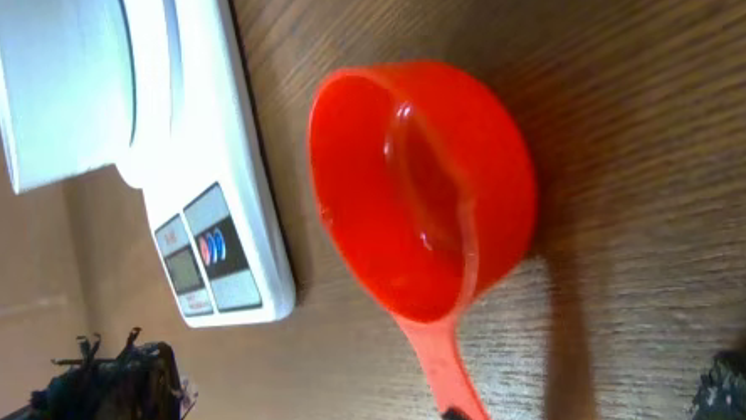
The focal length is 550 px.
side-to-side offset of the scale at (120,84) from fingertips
145 millimeters to the left

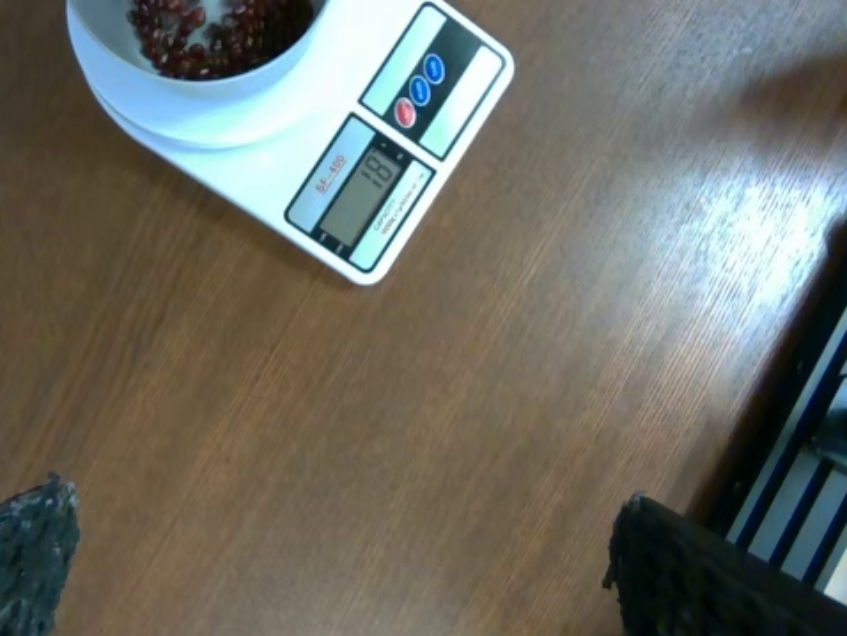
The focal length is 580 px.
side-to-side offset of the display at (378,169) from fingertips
13 millimeters to the right

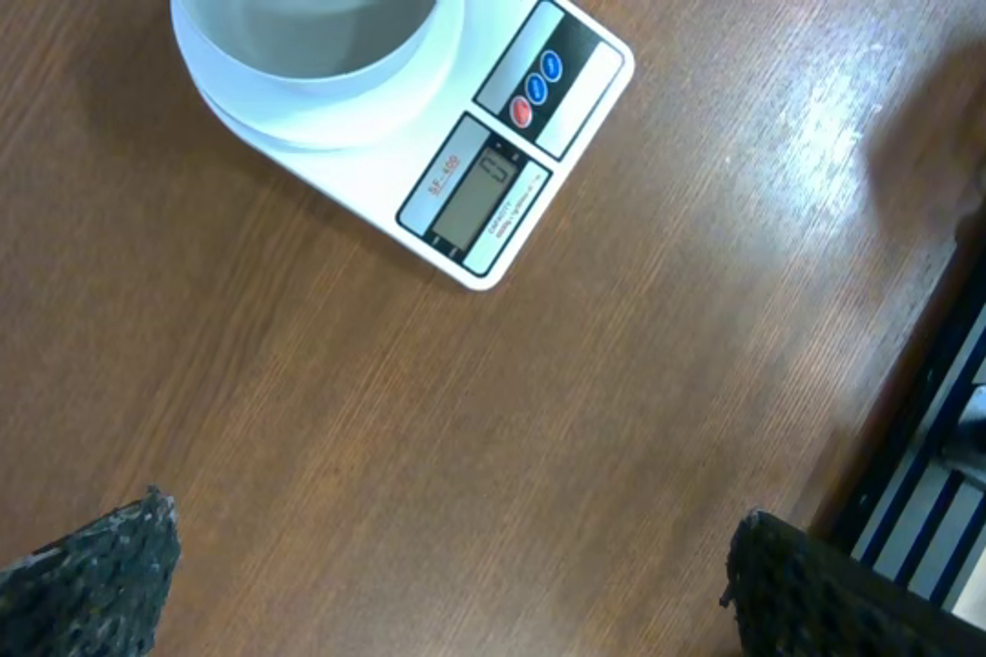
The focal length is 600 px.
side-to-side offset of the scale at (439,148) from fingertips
12 millimeters to the left

